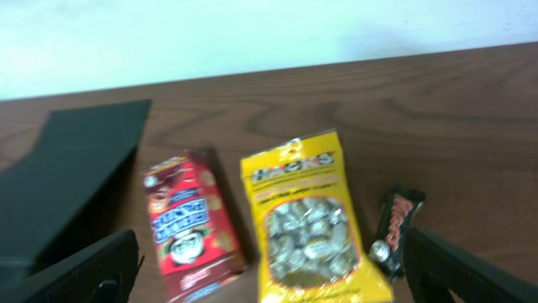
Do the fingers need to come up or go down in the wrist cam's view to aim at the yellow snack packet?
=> down
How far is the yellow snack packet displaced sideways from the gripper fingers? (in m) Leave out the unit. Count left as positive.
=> -0.042
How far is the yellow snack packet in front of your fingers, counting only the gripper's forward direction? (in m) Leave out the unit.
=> 0.098
